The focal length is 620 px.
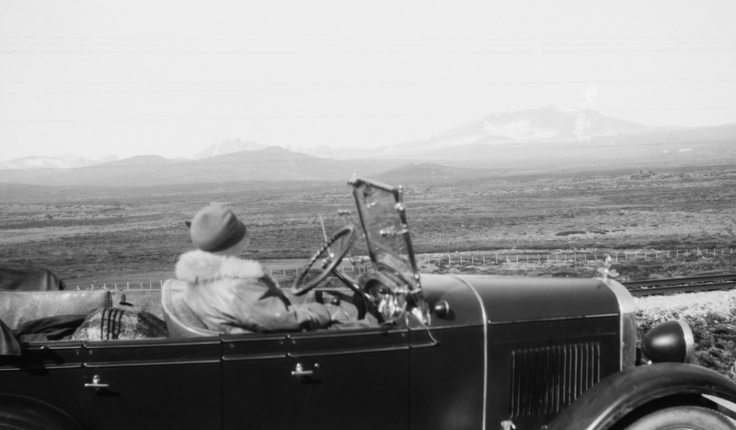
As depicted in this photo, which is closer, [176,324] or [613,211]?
[176,324]

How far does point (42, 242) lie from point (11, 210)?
10039 millimetres

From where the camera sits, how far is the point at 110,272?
1702 cm

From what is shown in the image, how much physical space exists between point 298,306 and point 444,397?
820mm

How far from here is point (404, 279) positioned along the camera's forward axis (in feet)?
9.68

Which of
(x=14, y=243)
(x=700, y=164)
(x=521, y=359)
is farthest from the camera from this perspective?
(x=700, y=164)

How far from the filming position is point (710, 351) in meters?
6.03

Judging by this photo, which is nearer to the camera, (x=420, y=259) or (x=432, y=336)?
(x=432, y=336)

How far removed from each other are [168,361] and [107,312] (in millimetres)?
567

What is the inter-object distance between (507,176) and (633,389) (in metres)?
38.4

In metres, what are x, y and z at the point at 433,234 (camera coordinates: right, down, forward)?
(2.25, 0.67, 21.32)

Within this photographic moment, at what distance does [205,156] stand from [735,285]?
135 feet

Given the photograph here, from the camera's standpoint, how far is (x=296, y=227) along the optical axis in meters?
24.0

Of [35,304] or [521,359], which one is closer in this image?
[521,359]

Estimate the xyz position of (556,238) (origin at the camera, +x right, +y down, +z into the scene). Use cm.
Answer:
(612, 78, 2006)

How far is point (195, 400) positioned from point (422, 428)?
1.05 m

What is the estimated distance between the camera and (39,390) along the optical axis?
102 inches

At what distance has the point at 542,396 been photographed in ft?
10.4

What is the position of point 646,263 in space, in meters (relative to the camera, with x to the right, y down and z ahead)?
(6.54, 1.13, 14.46)

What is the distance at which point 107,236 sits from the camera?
939 inches

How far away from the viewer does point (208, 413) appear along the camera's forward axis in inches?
107

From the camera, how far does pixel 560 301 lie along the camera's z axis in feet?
10.8

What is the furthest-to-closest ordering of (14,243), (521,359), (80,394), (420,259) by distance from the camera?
(14,243), (420,259), (521,359), (80,394)
